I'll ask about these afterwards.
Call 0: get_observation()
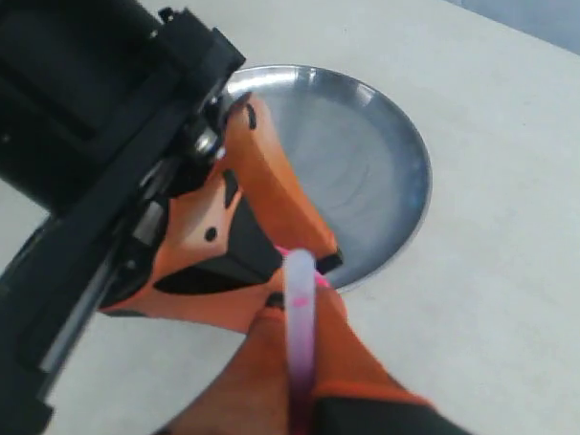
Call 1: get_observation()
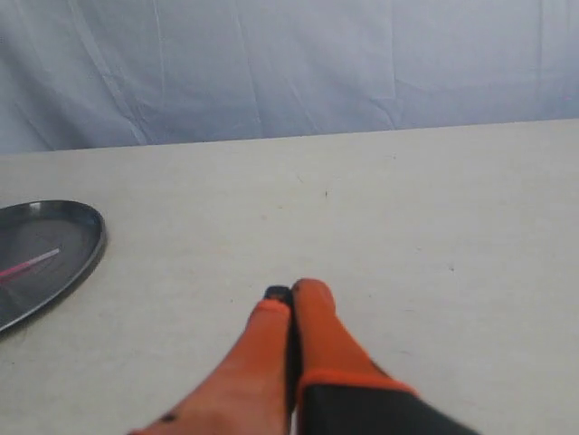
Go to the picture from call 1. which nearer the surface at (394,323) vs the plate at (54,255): the surface at (394,323)
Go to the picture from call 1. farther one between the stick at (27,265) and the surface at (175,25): the surface at (175,25)
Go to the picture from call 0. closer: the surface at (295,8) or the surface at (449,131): the surface at (449,131)
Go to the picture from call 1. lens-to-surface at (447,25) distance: 67.9 cm
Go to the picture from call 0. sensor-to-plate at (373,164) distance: 43.8 cm
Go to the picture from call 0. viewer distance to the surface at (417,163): 42.5 cm
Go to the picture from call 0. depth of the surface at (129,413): 32.2 cm
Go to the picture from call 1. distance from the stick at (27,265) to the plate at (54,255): 2.8 cm
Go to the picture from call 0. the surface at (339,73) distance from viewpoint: 49.6 cm
